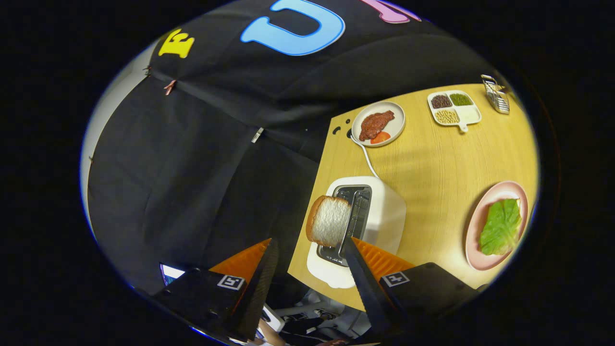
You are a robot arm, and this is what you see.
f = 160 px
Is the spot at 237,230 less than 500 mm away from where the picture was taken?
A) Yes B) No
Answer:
B
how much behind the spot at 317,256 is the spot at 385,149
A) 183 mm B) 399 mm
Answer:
A
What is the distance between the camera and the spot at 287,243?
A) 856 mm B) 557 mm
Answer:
A
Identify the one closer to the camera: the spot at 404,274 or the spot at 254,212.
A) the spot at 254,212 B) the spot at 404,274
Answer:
B
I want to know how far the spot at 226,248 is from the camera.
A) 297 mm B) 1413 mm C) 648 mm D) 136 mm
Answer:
C
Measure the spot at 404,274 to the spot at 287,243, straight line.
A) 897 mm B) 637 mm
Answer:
A
